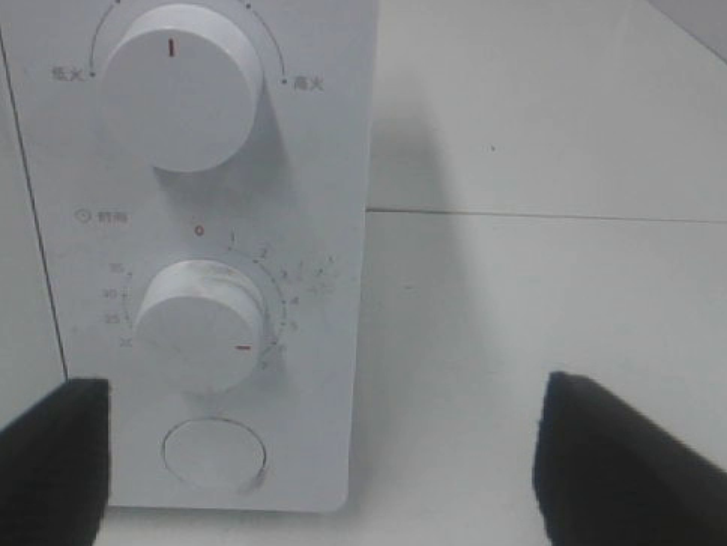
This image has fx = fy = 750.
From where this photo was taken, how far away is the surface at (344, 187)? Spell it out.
twenty centimetres
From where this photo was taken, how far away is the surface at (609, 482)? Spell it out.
ten centimetres
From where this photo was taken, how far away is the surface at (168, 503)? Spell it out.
twenty-seven centimetres
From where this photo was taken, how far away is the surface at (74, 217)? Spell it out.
twenty-one centimetres
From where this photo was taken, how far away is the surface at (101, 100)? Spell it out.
seventeen centimetres
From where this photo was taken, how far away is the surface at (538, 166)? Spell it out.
fifty-seven centimetres
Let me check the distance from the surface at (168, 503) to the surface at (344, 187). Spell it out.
fourteen centimetres
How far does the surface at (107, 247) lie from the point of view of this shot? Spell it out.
twenty-one centimetres
